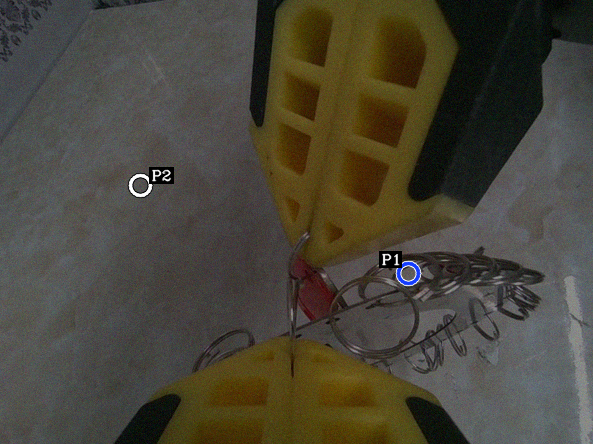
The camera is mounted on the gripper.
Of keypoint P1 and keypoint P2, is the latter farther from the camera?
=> Yep.
